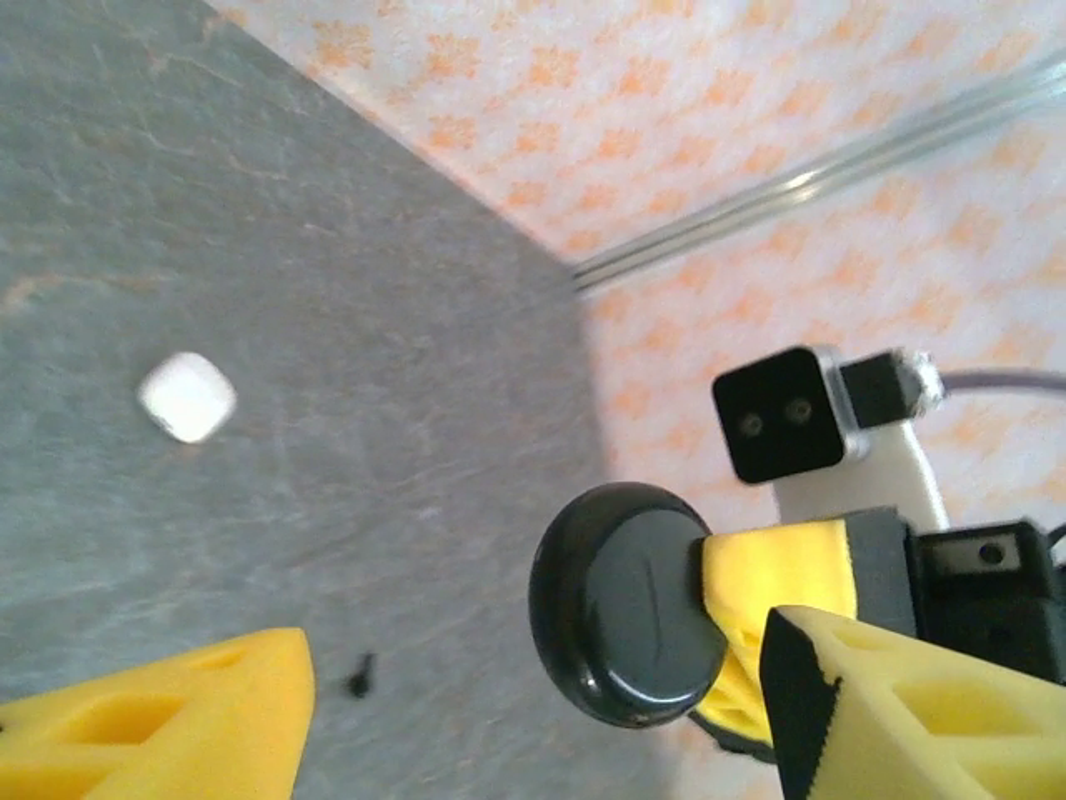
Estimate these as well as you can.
required jaw opening for the white charging case ... 0.046 m
